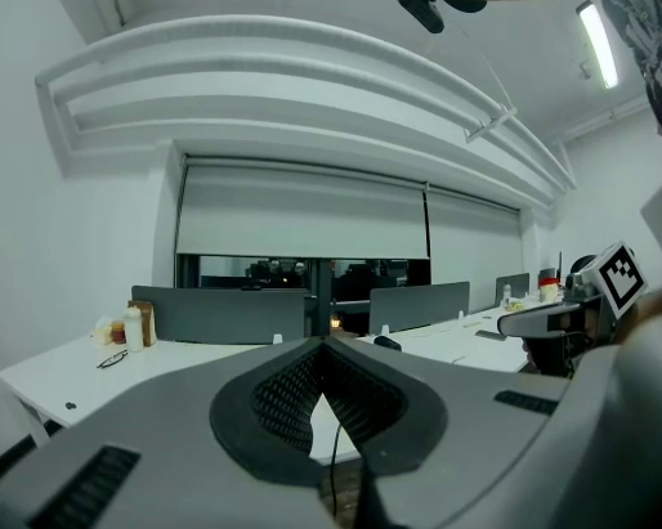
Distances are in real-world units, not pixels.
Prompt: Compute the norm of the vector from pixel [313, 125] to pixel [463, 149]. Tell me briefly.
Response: approx 115 cm

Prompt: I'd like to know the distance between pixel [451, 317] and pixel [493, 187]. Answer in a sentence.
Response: The distance is about 136 cm.

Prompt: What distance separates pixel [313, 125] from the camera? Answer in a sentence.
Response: The camera is 98 cm from pixel [313, 125].

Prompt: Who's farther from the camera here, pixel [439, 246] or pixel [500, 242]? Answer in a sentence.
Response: That's pixel [500, 242].

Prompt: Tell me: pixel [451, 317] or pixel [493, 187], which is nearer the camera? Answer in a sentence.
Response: That would be pixel [451, 317].

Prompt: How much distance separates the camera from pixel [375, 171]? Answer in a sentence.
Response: It's roughly 126 cm from the lens.

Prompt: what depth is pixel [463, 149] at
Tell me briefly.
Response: Close to 119 cm.

